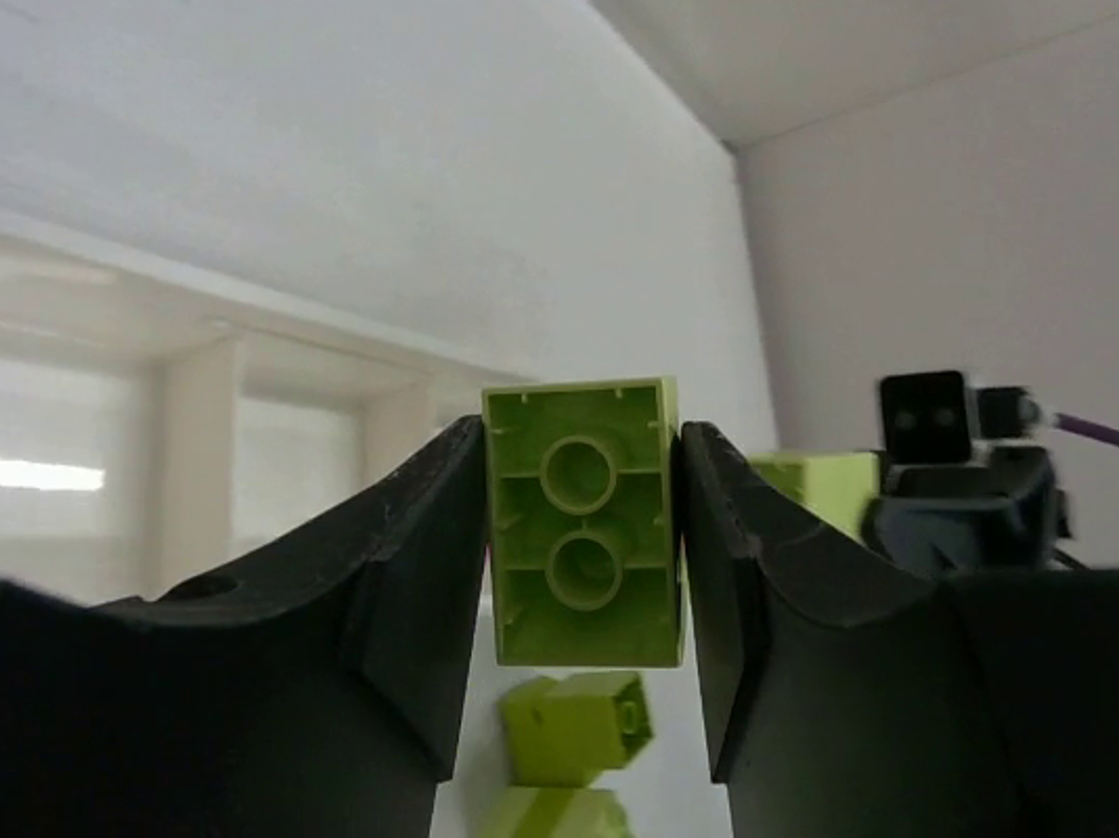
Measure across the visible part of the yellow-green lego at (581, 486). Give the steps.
Physical span ≈ 4.6 cm
Opposite edges: (579, 384), (586, 667)
Apparent span = √((586 - 579)² + (667 - 384)²) = 283 px
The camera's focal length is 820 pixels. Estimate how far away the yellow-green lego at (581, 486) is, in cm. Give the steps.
Distance from the camera = focal length × physical span / apparent span = 820 × 4.6 / 283 = 13.3 cm
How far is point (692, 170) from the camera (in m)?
0.790
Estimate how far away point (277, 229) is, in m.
0.326
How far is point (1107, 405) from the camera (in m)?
0.729
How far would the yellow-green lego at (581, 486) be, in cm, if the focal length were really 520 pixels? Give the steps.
Distance from the camera = focal length × physical span / apparent span = 520 × 4.6 / 283 = 8.5 cm
